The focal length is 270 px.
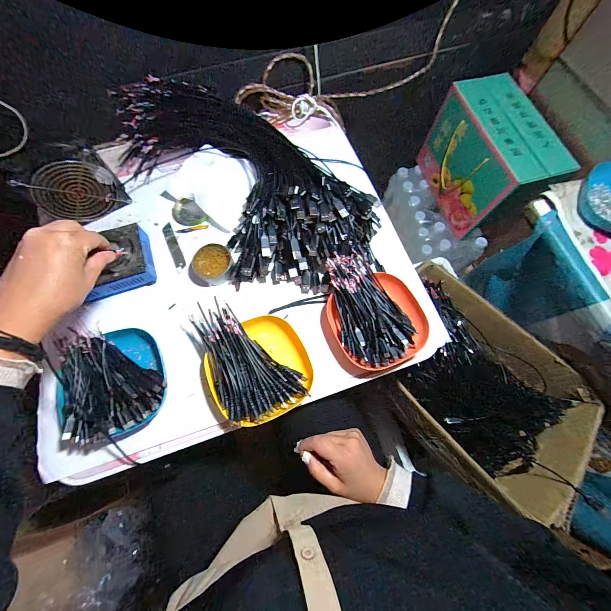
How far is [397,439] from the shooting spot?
0.653 meters

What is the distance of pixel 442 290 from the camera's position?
0.643m

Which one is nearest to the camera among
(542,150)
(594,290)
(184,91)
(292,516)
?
(292,516)

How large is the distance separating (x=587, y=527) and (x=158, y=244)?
1.006 m

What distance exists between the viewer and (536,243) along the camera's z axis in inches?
19.45

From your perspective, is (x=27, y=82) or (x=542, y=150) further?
(x=542, y=150)

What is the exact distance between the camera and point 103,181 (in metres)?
0.460

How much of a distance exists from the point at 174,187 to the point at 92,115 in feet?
0.609

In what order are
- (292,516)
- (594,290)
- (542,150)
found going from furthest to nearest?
(542,150) > (594,290) > (292,516)

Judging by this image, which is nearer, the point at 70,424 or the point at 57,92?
the point at 70,424

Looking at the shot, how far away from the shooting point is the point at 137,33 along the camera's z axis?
0.443 metres

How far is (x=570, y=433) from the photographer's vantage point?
0.527 meters

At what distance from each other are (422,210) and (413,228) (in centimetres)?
5.7

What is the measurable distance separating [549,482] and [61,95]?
43.12 inches

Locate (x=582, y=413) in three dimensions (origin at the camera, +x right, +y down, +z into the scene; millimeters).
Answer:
(531, 206, 521)

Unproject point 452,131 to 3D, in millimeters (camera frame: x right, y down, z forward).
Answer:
(383, -454, 707)

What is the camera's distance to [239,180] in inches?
20.08

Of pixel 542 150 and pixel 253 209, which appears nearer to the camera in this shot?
pixel 253 209

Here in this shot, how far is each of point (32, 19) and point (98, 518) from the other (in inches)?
35.20

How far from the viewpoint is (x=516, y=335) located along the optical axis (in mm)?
578

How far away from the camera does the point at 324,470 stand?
0.369m

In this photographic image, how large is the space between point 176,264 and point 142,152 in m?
0.229

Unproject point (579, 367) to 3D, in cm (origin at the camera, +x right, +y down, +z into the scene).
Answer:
(51.7, 11.8, 51.2)
